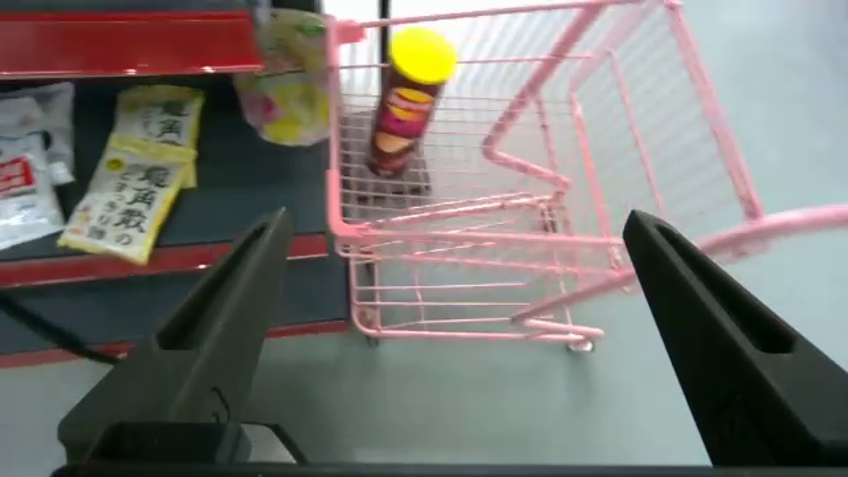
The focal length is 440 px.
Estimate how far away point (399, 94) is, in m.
0.445
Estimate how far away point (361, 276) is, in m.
1.108
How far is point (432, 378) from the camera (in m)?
1.098
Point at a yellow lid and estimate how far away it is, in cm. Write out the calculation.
Pixel: (422, 53)
Edges: (391, 45), (454, 66)
Size in pixels = √((454 - 391)² + (66 - 45)²) = 66 px
Real size ≈ 6.5 cm
Depth = focal length · real size / size in pixels = 440 · 6.5 / 66 = 43.3 cm
